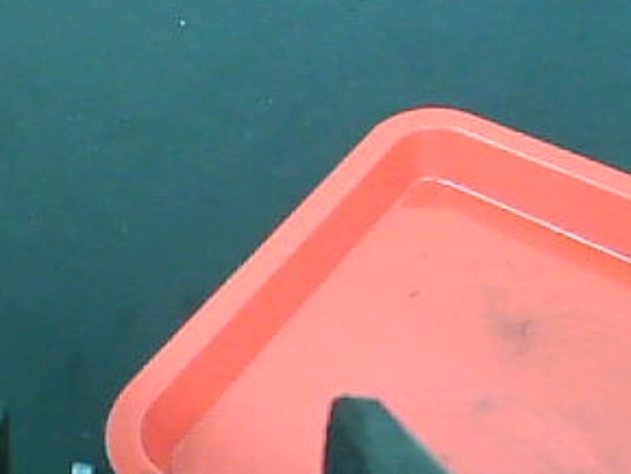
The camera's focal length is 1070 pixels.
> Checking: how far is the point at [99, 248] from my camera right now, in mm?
549 millimetres.
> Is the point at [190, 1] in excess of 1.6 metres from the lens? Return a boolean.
False
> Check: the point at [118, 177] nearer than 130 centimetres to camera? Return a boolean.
True
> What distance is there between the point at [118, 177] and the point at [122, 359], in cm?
12.5 centimetres.
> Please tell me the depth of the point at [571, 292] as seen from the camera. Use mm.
523 millimetres.
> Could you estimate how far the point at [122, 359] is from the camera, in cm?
50.2 centimetres.
